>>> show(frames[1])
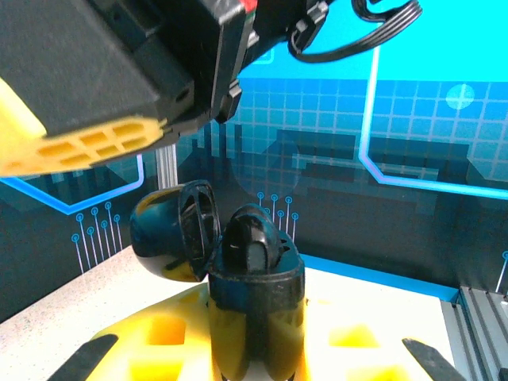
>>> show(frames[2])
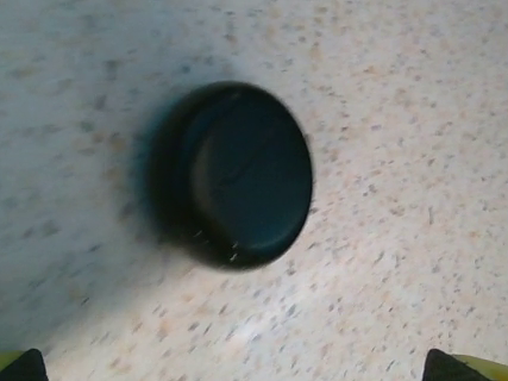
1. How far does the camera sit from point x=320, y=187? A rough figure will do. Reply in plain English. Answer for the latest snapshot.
162 mm, roughly.
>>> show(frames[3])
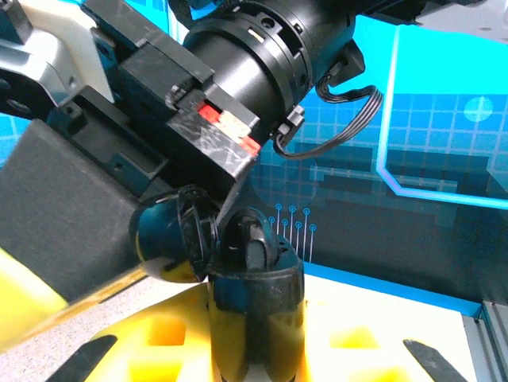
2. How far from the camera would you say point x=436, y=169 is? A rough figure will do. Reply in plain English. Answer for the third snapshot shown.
Estimated at 607 mm.
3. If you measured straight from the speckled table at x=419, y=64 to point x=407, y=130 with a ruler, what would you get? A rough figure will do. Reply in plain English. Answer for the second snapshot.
It comes to 31 mm.
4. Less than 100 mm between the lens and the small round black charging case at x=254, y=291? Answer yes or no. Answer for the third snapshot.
yes
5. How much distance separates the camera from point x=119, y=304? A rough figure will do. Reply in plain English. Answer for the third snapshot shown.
Roughly 613 mm.
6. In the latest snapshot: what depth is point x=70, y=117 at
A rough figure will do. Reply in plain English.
100 mm.
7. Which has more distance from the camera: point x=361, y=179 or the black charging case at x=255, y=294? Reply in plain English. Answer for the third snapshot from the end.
Looks like point x=361, y=179.
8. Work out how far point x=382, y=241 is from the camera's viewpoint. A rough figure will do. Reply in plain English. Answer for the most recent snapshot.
Maybe 691 mm.
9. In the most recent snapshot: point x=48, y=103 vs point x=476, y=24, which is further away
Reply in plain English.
Point x=476, y=24 is deeper.
